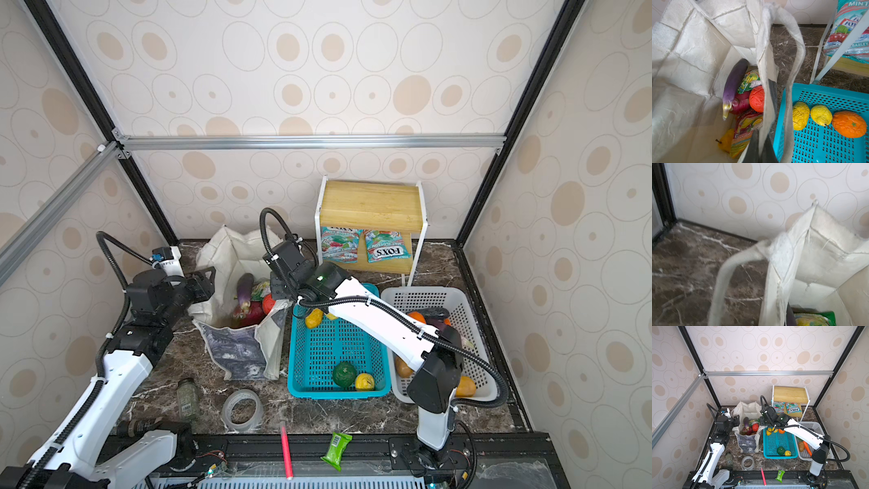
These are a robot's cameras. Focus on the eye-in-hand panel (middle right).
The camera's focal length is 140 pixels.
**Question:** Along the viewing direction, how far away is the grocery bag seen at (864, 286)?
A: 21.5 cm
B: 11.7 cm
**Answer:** A

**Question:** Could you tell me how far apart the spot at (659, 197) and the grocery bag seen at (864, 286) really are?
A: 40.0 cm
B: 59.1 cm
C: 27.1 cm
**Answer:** B

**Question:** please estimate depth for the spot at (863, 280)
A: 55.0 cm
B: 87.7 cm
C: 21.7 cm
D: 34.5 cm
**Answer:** C

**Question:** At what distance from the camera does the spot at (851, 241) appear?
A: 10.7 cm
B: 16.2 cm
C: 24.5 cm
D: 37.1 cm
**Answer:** B

